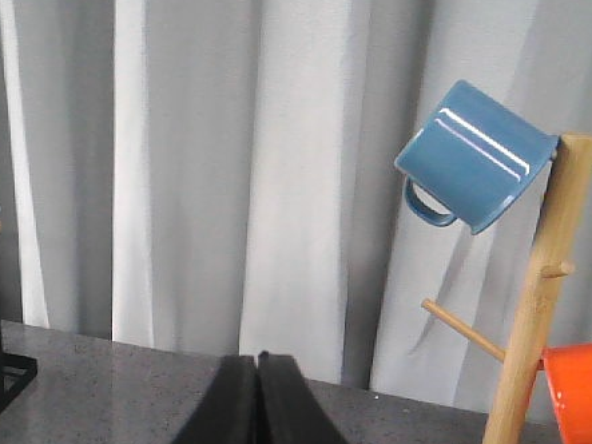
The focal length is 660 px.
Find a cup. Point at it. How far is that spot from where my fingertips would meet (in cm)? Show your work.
Where the fingertips would meet: pixel (270, 424), depth: about 11.7 cm
Cup: pixel (476, 153), depth: about 37.2 cm
Forward = object depth - fingertip depth = 37.2 - 11.7 = 25.5 cm
Right of the fingertips: about 12.2 cm
Down from the fingertips: about -8.3 cm
Total distance = sqrt(forward^2 + right^2 + down^2) = sqrt(25.5^2 + 12.2^2 + (-8.3)^2) = 29.5 cm
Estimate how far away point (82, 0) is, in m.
0.60
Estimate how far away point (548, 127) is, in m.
0.52
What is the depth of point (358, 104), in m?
0.53
